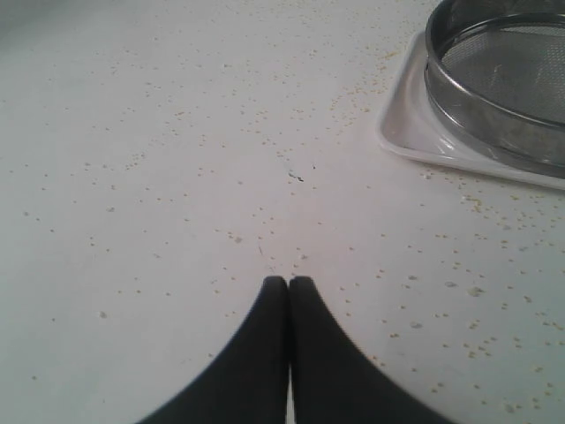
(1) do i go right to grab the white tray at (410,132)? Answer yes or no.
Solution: yes
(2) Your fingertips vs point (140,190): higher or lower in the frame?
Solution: lower
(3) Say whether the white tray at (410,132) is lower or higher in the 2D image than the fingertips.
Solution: higher
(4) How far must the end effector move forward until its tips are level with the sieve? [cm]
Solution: 27.3 cm
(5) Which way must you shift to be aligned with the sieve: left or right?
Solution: right
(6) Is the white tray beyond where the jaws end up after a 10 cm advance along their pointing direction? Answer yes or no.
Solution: yes
